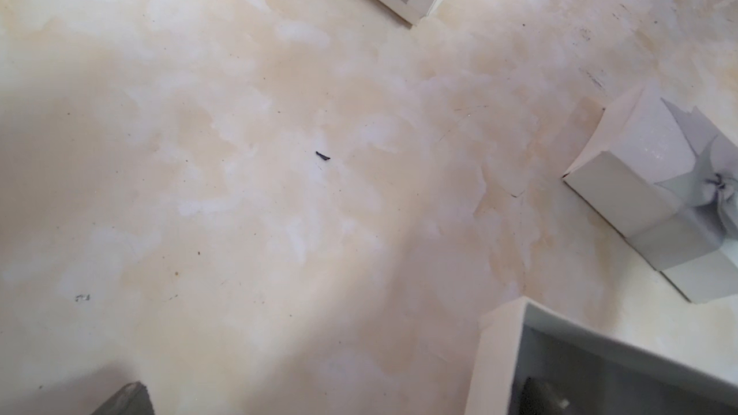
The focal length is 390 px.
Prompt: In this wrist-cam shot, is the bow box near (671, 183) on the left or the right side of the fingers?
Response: right

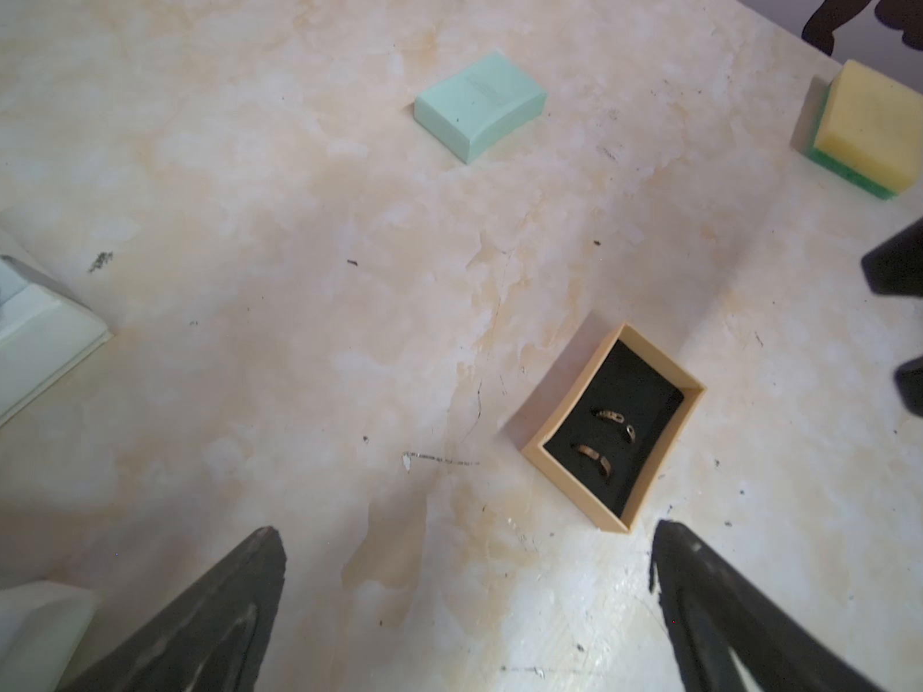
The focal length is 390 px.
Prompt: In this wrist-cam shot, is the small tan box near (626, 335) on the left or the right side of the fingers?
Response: right

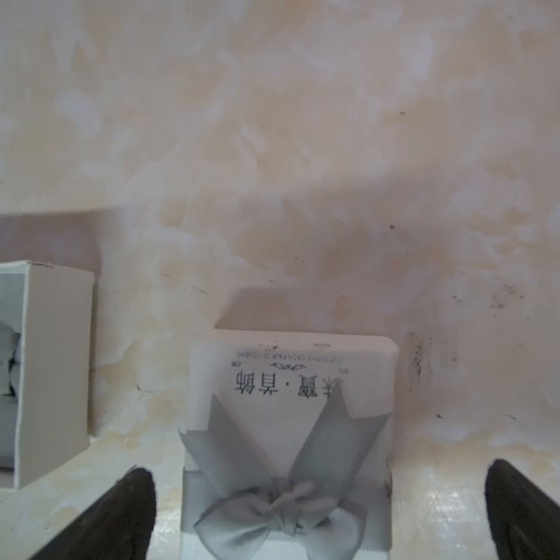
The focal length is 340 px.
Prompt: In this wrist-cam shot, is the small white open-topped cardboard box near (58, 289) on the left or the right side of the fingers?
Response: left

